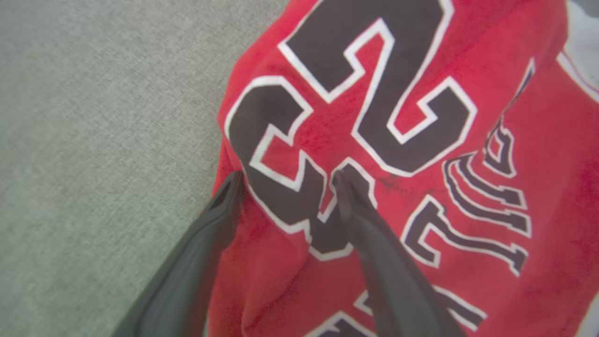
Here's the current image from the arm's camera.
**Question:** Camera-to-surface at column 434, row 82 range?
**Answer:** Approx. 8.4 centimeters

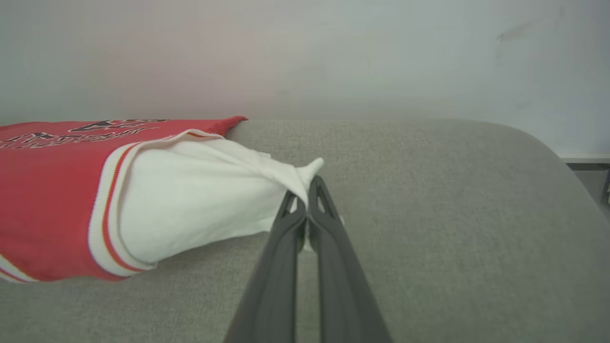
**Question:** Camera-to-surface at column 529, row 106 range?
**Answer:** Approx. 43.8 centimeters

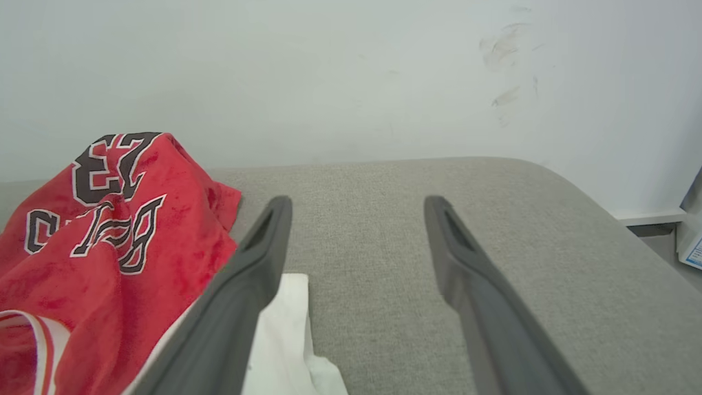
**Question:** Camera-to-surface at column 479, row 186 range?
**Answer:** Approx. 38.4 centimeters

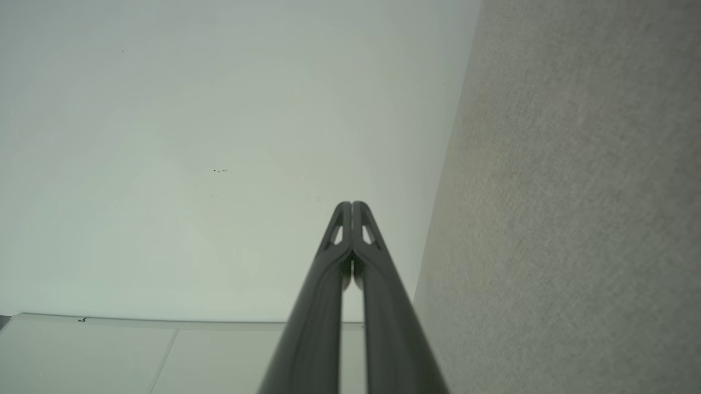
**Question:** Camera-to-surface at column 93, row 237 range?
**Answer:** Approx. 76.2 centimeters

